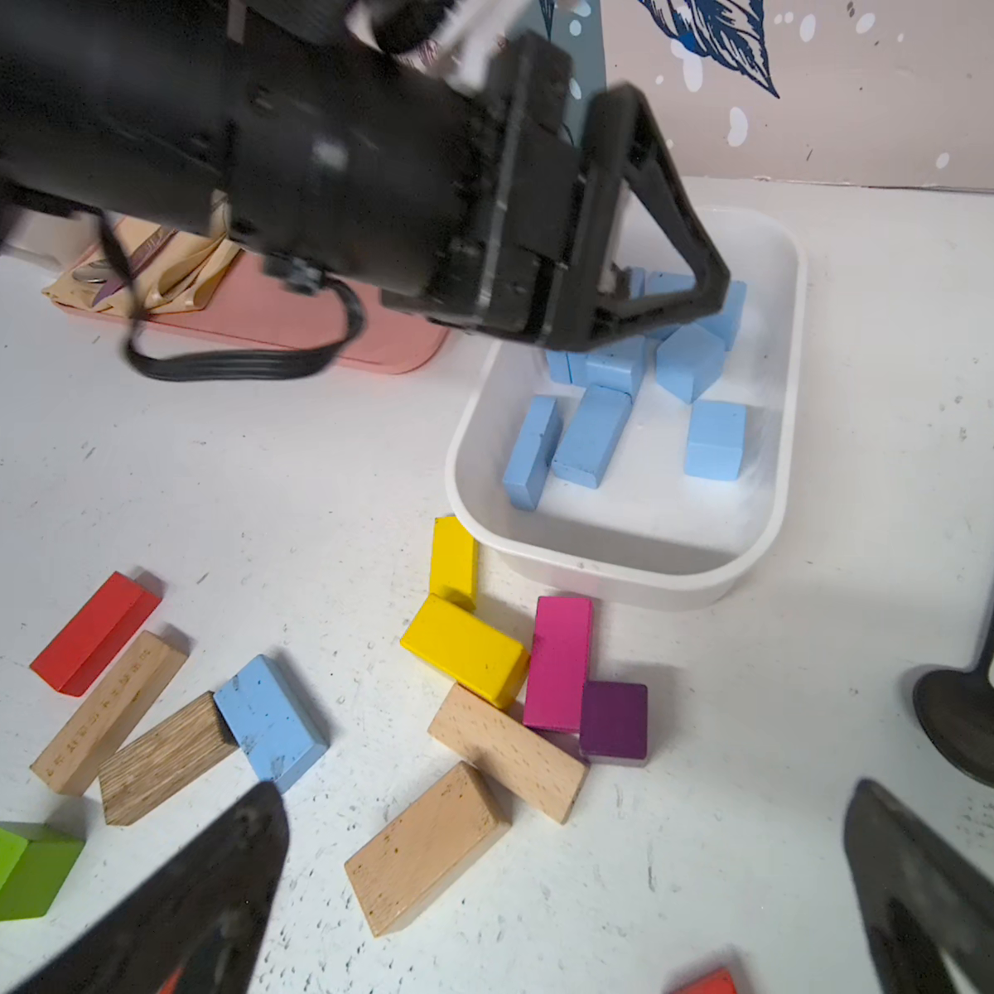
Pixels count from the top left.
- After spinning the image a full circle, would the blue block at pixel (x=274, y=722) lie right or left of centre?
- left
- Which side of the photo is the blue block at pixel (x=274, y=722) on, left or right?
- left
